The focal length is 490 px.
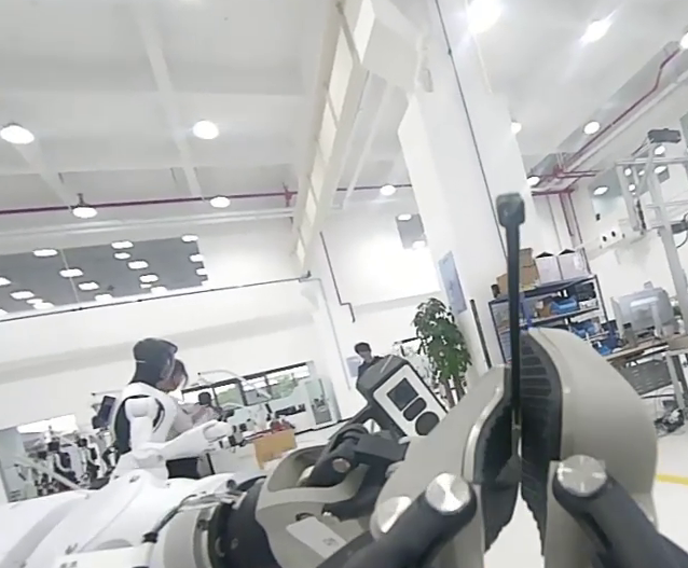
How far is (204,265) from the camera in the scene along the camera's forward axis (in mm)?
8954

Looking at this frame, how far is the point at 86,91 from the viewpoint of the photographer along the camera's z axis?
7776 mm

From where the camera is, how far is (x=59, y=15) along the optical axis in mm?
6882

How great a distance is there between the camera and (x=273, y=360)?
328.97 inches

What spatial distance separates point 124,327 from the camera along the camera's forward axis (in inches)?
329.02

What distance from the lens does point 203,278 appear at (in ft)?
29.189

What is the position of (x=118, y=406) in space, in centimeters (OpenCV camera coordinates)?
(-103.3, 64.0, 281.2)

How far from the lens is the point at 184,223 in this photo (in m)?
9.113

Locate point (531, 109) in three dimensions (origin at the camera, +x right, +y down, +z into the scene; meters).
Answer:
(3.228, -3.040, 8.290)

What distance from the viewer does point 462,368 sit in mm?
5769

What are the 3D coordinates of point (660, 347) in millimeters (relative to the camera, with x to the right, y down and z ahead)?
(2775, 524, 3667)

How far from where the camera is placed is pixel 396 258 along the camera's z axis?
28.014 feet
